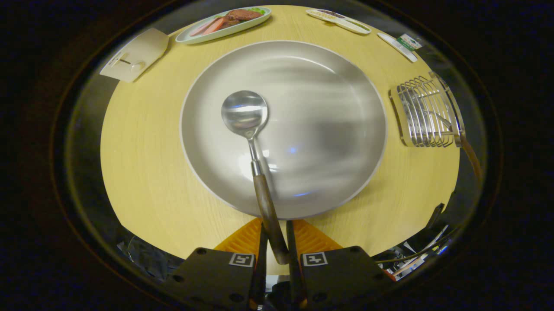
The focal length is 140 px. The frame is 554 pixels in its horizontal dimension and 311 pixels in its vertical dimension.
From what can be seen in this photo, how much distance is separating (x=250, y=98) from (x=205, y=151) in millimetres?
79

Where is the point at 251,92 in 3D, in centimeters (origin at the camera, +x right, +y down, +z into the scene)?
(-3.1, -8.6, 13.4)

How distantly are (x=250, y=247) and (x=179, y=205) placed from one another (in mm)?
148

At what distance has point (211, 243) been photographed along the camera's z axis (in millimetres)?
162

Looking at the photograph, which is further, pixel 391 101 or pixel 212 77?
pixel 391 101

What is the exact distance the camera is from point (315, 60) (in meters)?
0.130

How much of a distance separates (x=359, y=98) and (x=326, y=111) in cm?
4.9

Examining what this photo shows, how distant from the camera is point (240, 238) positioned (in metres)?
0.093

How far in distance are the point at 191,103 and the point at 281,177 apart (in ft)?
0.445

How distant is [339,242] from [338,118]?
0.190 meters

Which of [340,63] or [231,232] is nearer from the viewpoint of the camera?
[340,63]

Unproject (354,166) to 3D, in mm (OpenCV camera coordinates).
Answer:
(79, 6, 136)

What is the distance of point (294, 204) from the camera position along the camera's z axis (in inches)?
5.19

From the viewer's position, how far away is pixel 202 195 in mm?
158

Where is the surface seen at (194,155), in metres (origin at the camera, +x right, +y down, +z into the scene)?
(-0.084, -0.006, 0.123)

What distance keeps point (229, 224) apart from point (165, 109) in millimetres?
214

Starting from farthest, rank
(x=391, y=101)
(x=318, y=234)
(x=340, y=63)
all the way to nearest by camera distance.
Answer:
(x=391, y=101) → (x=340, y=63) → (x=318, y=234)

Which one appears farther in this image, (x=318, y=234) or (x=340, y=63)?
(x=340, y=63)

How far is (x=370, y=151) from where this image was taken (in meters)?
0.129

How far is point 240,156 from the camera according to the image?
5.72 inches

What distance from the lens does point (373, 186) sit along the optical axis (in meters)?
0.152

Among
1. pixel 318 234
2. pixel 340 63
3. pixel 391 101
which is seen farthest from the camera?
pixel 391 101

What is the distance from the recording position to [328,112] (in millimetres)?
143
